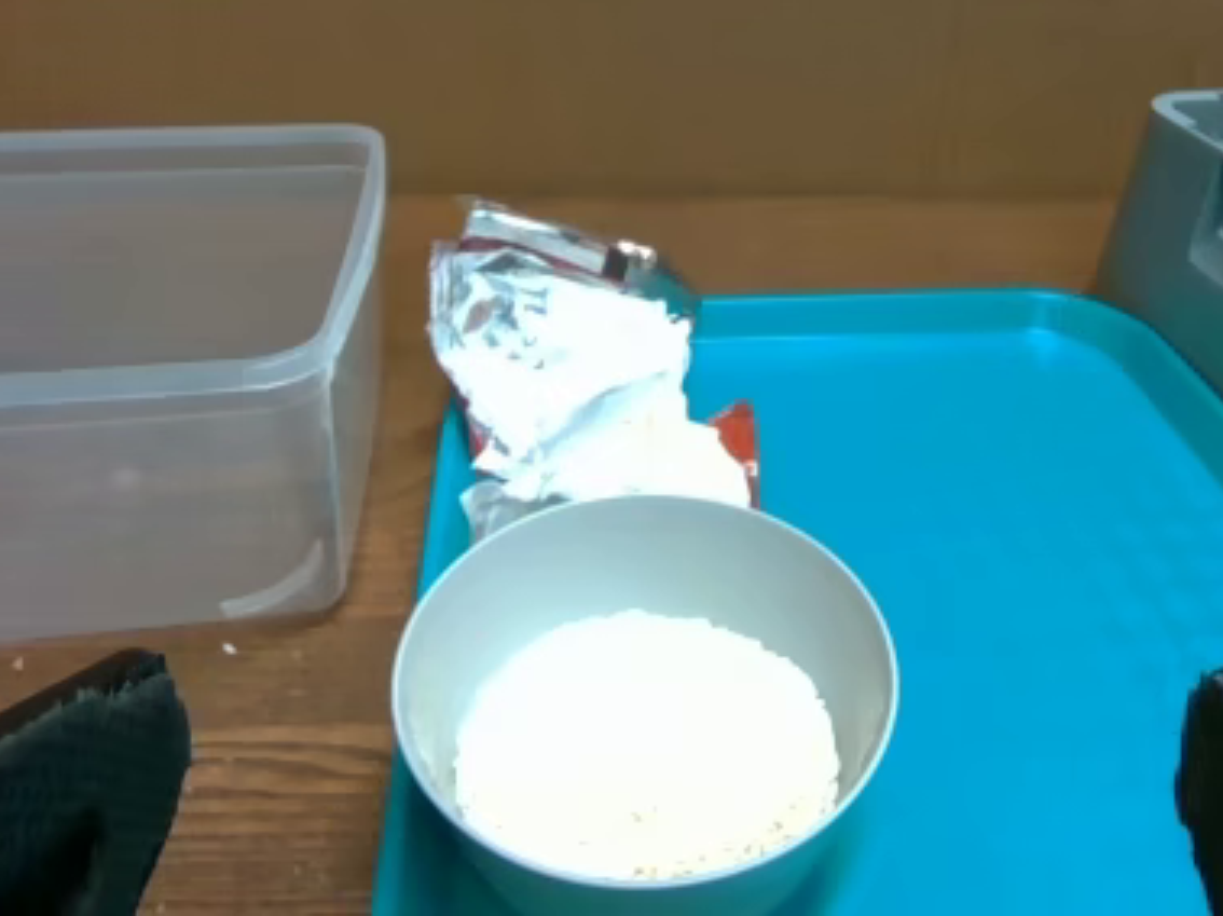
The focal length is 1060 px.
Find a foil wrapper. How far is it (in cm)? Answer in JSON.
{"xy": [564, 312], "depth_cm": 39.1}
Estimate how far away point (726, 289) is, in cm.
52.1
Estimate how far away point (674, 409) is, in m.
0.36
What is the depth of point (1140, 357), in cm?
45.8
